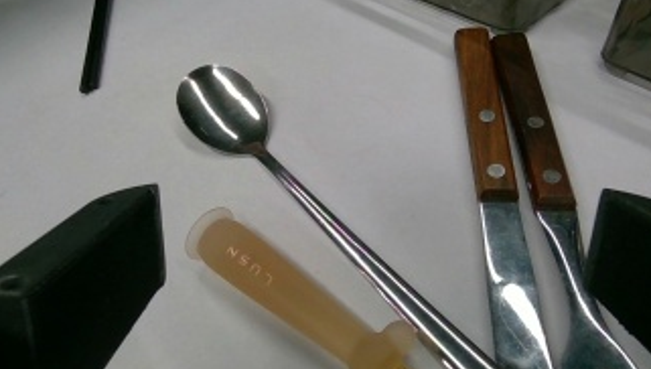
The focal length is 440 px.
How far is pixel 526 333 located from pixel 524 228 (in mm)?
37

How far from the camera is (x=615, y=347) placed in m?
0.118

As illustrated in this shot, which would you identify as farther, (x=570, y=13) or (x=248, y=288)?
(x=570, y=13)

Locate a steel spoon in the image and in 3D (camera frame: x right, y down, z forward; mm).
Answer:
(224, 106), at (-45, -34, 193)

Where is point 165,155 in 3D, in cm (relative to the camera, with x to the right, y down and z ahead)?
(-7.3, -1.4, 20.1)

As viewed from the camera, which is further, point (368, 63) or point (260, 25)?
point (260, 25)

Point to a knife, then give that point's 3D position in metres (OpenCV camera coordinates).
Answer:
(481, 106), at (0.062, -0.031, 0.173)

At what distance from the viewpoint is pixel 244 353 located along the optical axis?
138mm

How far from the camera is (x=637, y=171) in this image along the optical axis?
154mm

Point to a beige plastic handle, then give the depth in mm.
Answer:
[274,282], 134 mm

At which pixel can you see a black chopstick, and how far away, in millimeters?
(100, 9), 304 millimeters

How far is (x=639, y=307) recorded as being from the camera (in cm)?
7.9

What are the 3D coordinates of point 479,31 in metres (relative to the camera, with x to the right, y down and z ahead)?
(0.071, -0.070, 0.199)

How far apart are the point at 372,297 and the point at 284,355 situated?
0.032 m

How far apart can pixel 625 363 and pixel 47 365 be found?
0.425ft

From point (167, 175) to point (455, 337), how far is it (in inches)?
5.24

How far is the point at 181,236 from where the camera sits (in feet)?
0.558

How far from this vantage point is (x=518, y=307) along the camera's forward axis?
0.421 ft

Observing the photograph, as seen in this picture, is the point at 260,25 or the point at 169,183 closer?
the point at 169,183

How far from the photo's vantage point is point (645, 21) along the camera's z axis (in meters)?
0.166

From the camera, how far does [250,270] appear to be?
0.137 meters
